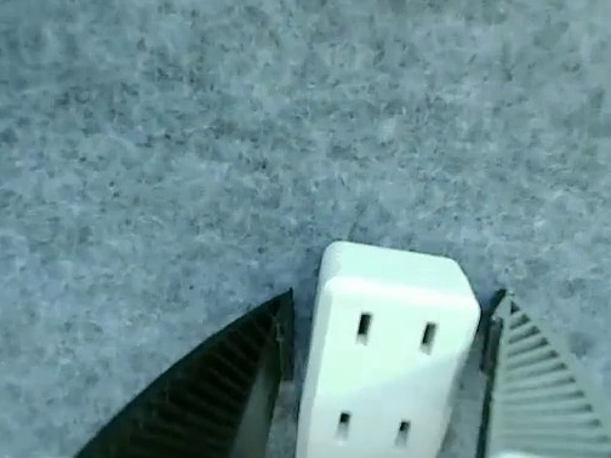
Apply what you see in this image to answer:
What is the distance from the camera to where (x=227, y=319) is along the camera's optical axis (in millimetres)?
123

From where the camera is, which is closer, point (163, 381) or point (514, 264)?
point (163, 381)

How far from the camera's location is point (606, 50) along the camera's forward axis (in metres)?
0.11

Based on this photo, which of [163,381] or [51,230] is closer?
[163,381]

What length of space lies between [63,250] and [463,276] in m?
0.08

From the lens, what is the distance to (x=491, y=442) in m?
0.08

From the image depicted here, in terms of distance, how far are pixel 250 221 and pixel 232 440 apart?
4.6 centimetres

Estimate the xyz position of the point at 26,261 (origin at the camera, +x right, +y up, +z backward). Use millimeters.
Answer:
(-60, -7, -121)

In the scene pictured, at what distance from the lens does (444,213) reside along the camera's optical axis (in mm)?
115

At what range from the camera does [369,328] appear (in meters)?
0.10

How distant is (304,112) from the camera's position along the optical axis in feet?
0.36

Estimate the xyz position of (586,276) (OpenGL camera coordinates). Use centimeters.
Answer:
(6.1, -1.0, -11.8)

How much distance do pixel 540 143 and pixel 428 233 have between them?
29mm

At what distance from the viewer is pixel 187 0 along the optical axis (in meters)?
0.11

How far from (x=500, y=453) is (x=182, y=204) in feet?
0.25

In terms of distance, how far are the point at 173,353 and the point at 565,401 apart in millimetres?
82

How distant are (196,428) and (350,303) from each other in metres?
0.03

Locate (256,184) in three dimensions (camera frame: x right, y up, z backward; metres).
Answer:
(-0.010, 0.009, -0.115)

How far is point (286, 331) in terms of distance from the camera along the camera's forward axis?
0.379 feet

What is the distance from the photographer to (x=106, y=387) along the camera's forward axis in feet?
0.42
